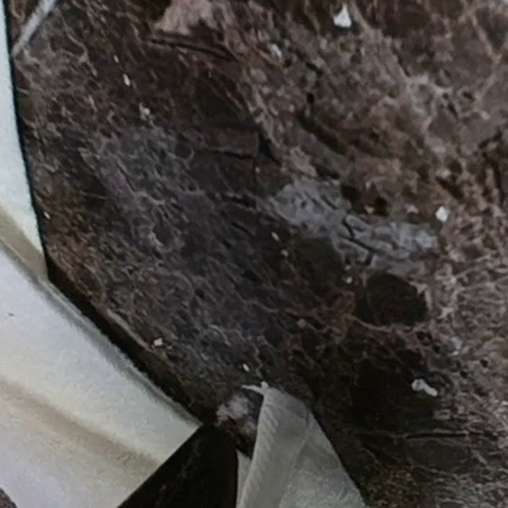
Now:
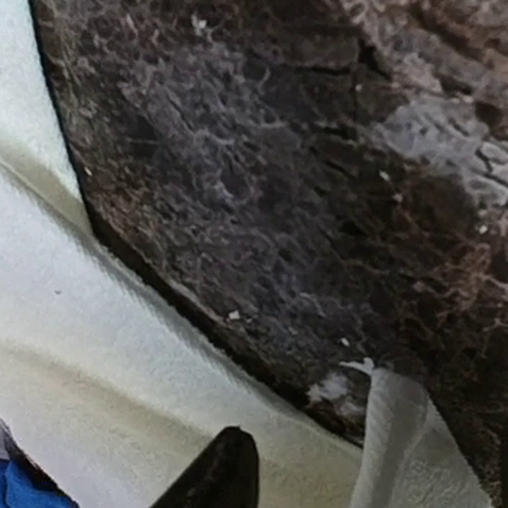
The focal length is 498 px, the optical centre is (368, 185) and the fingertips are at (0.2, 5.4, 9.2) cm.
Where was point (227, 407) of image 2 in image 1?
[150, 423]
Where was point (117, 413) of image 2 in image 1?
[55, 424]
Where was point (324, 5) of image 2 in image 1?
[236, 107]
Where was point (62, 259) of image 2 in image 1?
[16, 287]
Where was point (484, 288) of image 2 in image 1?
[352, 327]
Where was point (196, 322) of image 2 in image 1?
[124, 348]
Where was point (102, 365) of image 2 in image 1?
[42, 382]
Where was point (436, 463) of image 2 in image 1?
[320, 473]
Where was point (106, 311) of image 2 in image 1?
[51, 334]
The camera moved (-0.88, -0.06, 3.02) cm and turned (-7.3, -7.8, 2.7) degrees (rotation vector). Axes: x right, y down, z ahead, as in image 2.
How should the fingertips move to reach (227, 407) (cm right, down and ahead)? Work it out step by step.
Match in image 1: (150, 423)
Lens distortion: too large to triangulate
Depth by eye ≈ 12.7 cm
Right of the camera ≈ -4.0 cm
Down from the camera ≈ 6.3 cm
Offset = (right, down, depth) - fingertips = (-4.0, 6.3, 12.7) - (0.2, 5.4, 9.2) = (-4.2, 0.9, 3.5) cm
Is that point where the fingertips would close? no
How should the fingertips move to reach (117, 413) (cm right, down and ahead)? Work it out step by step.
Match in image 1: (55, 424)
Lens distortion: too large to triangulate
Depth by eye ≈ 12.6 cm
Right of the camera ≈ -7.5 cm
Down from the camera ≈ 6.9 cm
Offset = (right, down, depth) - fingertips = (-7.5, 6.9, 12.6) - (0.2, 5.4, 9.2) = (-7.7, 1.5, 3.4) cm
Is that point where the fingertips would close? no
